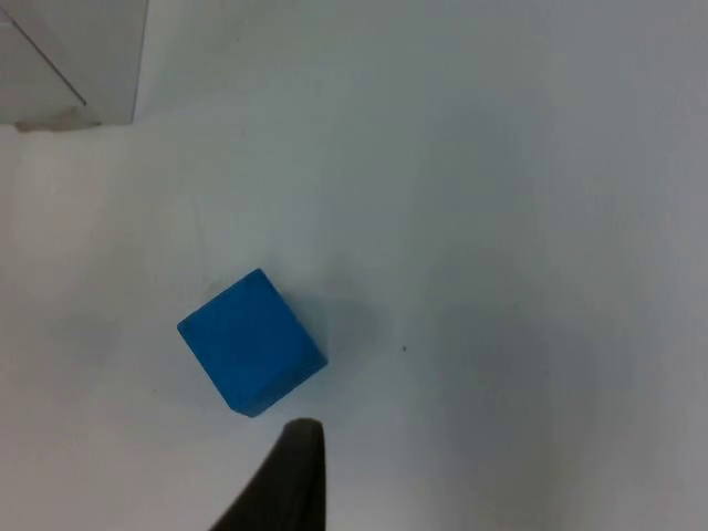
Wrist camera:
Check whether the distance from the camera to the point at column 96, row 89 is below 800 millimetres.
Yes.
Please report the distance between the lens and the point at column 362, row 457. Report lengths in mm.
About 344 millimetres.
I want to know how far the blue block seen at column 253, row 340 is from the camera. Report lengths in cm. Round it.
About 31 centimetres.
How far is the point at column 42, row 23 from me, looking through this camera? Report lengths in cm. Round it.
About 31 centimetres.
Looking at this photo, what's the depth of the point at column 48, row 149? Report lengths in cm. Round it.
About 41 centimetres.
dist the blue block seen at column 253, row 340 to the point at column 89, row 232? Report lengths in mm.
About 141 millimetres.
